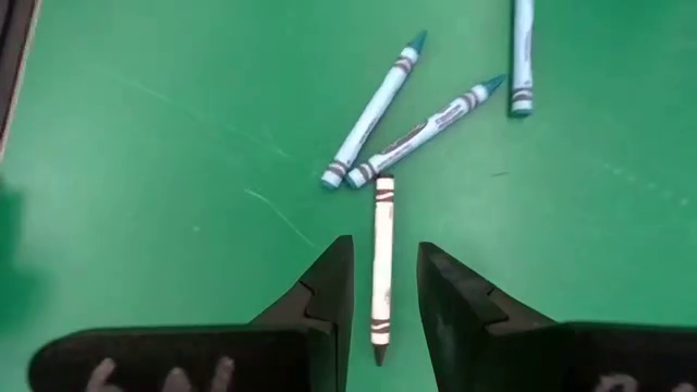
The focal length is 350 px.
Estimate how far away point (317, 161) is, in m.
0.178
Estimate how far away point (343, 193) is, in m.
0.176
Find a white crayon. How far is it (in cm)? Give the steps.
Location: (381, 256)
Edge pixels: (379, 365), (385, 177)
Size in pixels = √((385 - 379)² + (365 - 177)²) = 188 px
Physical size ≈ 8.8 cm
Distance from the camera = focal length × physical size / size in pixels = 350 × 8.8 / 188 = 16.4 cm
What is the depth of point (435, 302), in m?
0.086
